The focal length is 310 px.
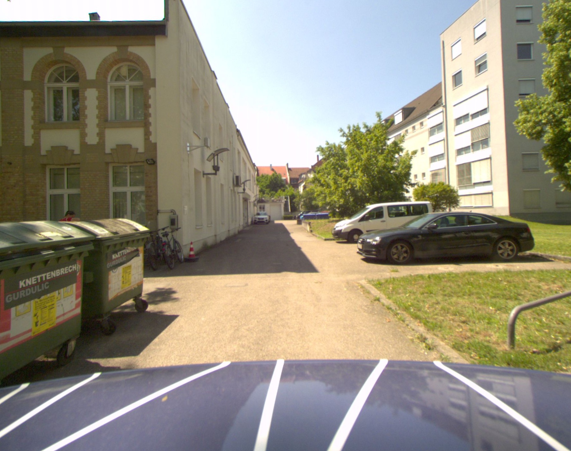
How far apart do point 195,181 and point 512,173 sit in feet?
84.5

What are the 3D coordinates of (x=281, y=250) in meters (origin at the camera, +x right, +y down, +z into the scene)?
(-0.20, 1.06, 13.18)

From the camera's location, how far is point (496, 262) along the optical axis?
26.4 ft

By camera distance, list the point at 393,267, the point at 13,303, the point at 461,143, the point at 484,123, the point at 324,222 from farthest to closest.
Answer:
the point at 461,143, the point at 484,123, the point at 324,222, the point at 393,267, the point at 13,303

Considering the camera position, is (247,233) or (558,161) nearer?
(558,161)

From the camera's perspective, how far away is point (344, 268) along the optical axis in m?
8.53

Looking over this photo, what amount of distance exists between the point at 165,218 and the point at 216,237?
5.53 metres

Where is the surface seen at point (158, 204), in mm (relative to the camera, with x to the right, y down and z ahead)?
(-4086, -697, 9742)

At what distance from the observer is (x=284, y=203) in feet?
217

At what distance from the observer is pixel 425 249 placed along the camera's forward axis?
315 inches

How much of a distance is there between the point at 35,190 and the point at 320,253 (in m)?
9.97

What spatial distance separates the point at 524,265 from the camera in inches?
322

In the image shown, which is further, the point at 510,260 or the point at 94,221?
the point at 94,221

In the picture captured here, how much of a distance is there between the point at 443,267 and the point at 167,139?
9028 mm

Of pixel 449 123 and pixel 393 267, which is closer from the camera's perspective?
pixel 393 267

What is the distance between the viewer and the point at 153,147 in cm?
980

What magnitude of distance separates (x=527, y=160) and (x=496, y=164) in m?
2.08

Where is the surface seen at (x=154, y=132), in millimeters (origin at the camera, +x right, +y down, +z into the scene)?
(-4314, -3064, 9780)

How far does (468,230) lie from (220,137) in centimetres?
1432

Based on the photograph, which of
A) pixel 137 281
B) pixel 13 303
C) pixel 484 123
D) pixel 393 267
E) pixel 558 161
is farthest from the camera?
pixel 484 123

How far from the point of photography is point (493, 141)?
26.3 m

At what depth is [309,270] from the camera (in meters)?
8.45

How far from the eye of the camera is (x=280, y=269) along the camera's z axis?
874 centimetres
